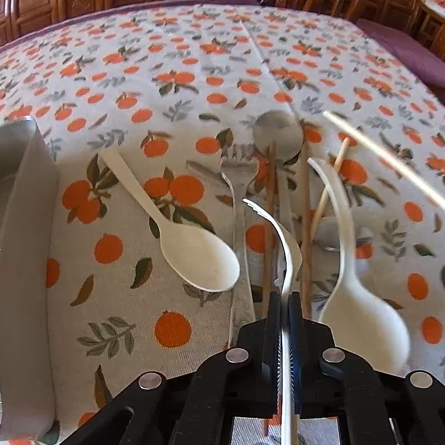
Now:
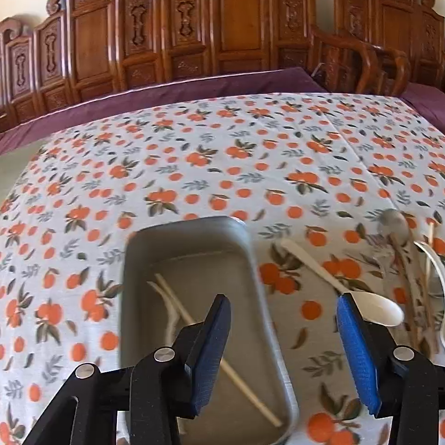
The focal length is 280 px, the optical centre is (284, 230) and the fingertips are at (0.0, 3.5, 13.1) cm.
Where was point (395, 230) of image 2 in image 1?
[277, 138]
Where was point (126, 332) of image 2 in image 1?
out of view
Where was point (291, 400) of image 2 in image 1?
out of view
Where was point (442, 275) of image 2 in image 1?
[341, 212]
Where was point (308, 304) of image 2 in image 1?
[106, 239]
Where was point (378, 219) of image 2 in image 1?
[256, 124]
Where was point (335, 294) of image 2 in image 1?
[148, 227]
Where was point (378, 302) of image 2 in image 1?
[208, 244]
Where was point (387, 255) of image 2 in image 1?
[247, 171]
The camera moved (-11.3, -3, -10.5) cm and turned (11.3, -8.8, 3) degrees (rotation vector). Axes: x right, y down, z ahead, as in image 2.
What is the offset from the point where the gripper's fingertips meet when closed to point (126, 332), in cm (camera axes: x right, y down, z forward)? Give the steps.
Match in image 1: out of view, so can't triangulate
Estimated depth ≈ 19.1 cm
Right of the camera ≈ -12.9 cm
Down from the camera ≈ 8.3 cm
From the fingertips = (right, down, depth) − fingertips = (-12.9, 8.3, 19.1) − (0.0, 3.5, 13.1) = (-12.9, 4.8, 6.0) cm
Between the fingers? no
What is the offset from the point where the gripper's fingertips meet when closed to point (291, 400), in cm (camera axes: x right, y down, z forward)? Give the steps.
Match in image 1: out of view, so can't triangulate
Estimated depth ≈ 16.7 cm
Right of the camera ≈ 0.4 cm
Down from the camera ≈ 11.6 cm
From the fingertips = (right, down, depth) − fingertips = (0.4, 11.6, 16.7) − (0.0, 3.5, 13.1) = (0.4, 8.1, 3.6) cm
Between the fingers? no
